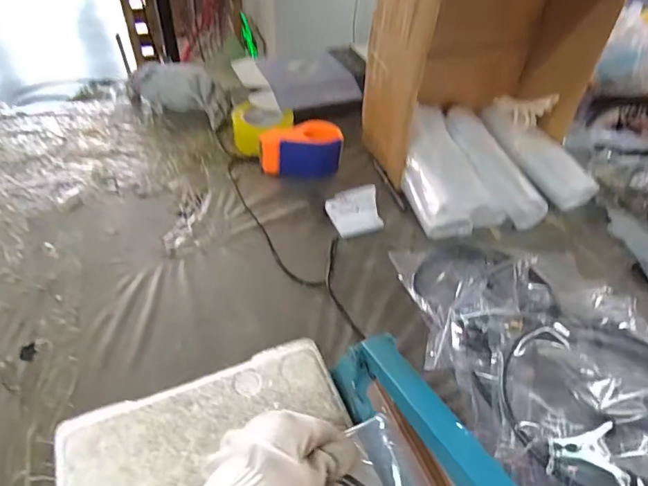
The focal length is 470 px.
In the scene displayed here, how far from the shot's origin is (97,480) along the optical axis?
446 millimetres

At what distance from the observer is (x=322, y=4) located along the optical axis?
1.557 m

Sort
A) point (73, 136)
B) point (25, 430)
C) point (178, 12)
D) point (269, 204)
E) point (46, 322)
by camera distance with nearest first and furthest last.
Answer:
point (25, 430), point (46, 322), point (269, 204), point (73, 136), point (178, 12)

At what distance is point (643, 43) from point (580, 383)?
848 mm

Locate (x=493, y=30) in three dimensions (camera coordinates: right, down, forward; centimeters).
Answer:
(32.7, -41.0, 90.8)

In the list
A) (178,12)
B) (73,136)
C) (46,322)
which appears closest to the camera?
(46,322)

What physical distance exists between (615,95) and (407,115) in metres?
0.639

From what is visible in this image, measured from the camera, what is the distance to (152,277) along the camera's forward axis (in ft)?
2.310

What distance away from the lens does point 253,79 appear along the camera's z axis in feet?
3.178

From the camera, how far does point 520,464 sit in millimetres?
490

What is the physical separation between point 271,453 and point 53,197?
696mm

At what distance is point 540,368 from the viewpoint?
1.836 feet

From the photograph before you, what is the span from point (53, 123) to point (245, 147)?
0.403m

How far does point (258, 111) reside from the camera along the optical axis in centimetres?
93.8

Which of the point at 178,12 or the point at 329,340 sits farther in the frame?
the point at 178,12

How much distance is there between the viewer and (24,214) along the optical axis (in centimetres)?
78.7

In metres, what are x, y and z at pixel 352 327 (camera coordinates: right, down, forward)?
(0.040, 0.116, 0.650)

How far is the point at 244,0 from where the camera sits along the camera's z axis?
6.453ft

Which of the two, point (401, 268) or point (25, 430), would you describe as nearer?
point (25, 430)

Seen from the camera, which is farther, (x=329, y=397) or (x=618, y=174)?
(x=618, y=174)

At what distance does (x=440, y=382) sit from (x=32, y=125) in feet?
3.006

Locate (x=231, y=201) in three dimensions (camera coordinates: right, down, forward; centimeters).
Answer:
(-16.2, -7.2, 82.8)

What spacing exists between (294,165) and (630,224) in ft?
1.923
